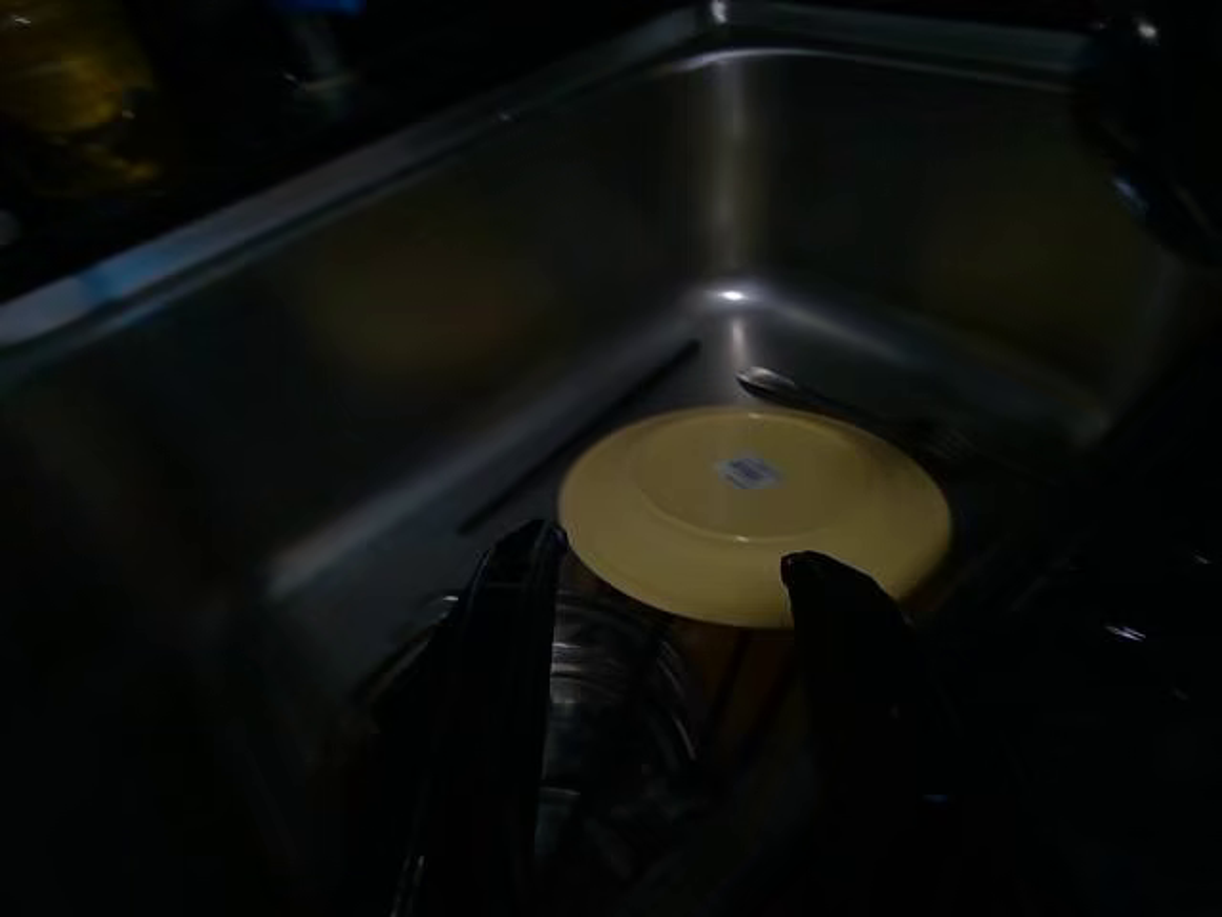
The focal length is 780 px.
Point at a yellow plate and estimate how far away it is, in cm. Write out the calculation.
Location: (755, 512)
Endpoints: (557, 509), (949, 526)
Size in the image = sqrt((949 - 557)**2 + (526 - 509)**2) = 392 px
True size ~ 20.2 cm
Distance from the camera = focal length * true size / size in the image = 780 * 20.2 / 392 = 40.2 cm
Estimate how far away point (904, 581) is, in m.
0.361
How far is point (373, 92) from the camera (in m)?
0.405
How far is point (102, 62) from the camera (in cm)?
35.7
